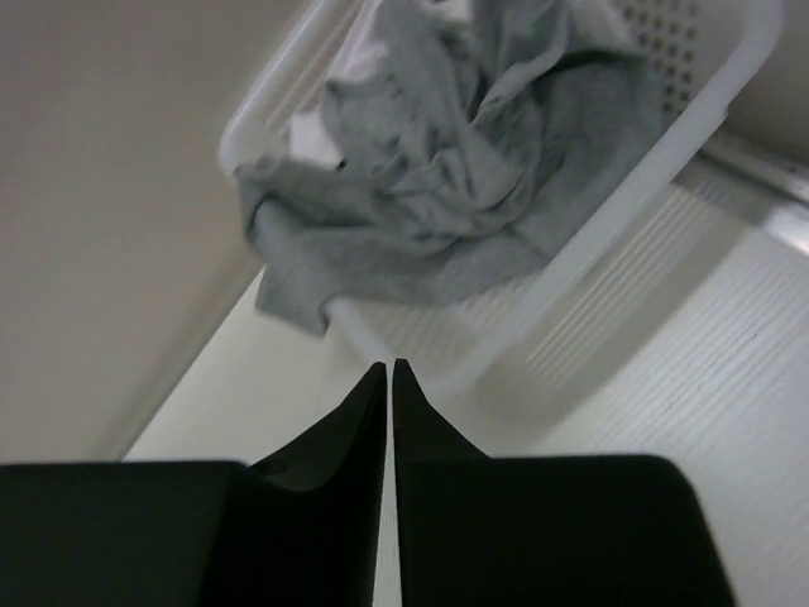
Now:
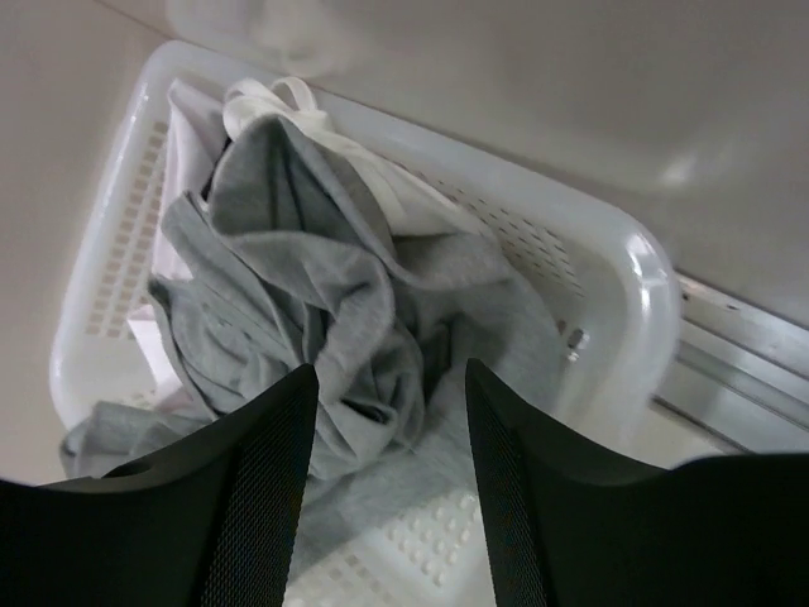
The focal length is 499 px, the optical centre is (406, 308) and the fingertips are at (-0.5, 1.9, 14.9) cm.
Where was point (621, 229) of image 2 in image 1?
out of view
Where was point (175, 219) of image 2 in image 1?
[390, 4]
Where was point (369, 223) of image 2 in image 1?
out of view
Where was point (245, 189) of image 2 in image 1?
out of view
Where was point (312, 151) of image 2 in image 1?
out of view
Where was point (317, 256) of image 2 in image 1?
[520, 4]
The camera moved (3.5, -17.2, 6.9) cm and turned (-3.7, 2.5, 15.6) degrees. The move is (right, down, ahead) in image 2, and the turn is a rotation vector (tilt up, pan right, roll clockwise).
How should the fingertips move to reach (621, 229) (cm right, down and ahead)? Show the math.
Match in image 1: out of view, so can't triangulate
Depth ≈ 15.2 cm
Right of the camera = (x − centre x) × depth / focal length = (621 − 406) × 15.2 / 499 = 6.5 cm
Down from the camera = (y − centre y) × depth / focal length = (229 − 308) × 15.2 / 499 = -2.4 cm
Offset = (right, down, depth) − fingertips = (6.5, -2.4, 15.2) − (-0.5, 1.9, 14.9) = (7.0, -4.3, 0.3) cm
Between the fingers? no
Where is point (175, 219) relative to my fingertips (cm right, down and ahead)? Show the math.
Match in image 1: (390, 4)
Lens distortion: small
Corrected for the turn = (390, 4) rotated by (3.7, -2.5, -15.6) degrees = (278, -24)
Parallax in y = -24 − 219 = -243 px
Pixels from centre = -24 − 308 = -332 px
Depth = (focal length × move down − pixels from centre × move ahead) / parallax = (499 × (-17.2) − (-332) × 6.9) / (-243) = (-8582.8 − (-2290.8)) / (-243) = -6292 / (-243) = 25.9 cm
Right of the camera = (x − centre x) × depth / focal length = (175 − 406) × 25.9 / 499 = -12.0 cm
Down from the camera = (y − centre y) × depth / focal length = (219 − 308) × 25.9 / 499 = -4.6 cm
Offset = (right, down, depth) − fingertips = (-12.0, -4.6, 25.9) − (-0.5, 1.9, 14.9) = (-11.5, -6.5, 11.0) cm
Between the fingers? no
